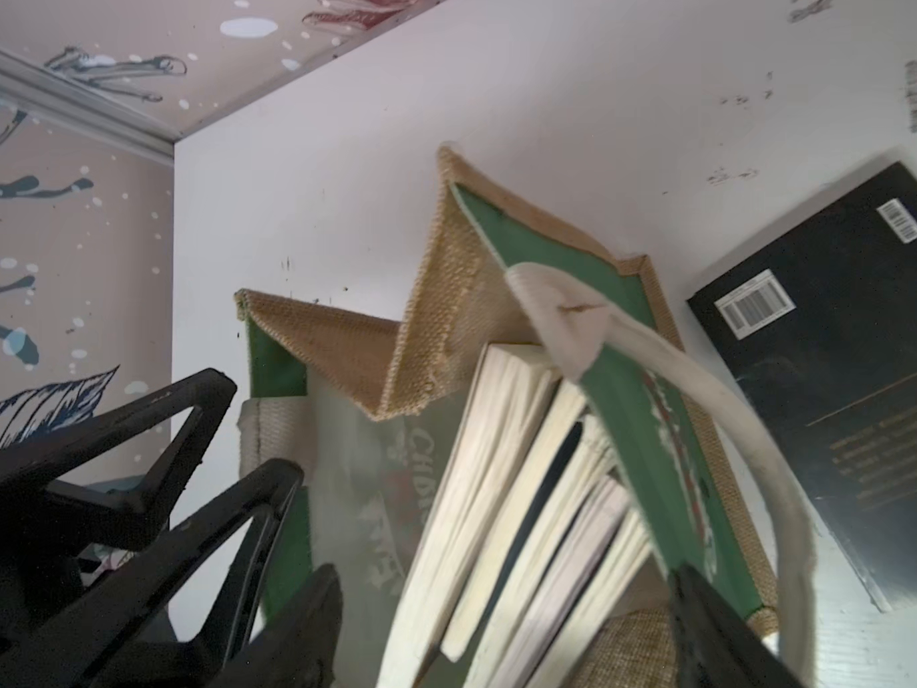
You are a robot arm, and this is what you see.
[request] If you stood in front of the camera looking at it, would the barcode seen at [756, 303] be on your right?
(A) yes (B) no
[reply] (B)
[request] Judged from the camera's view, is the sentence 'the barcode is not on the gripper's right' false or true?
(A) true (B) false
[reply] (B)
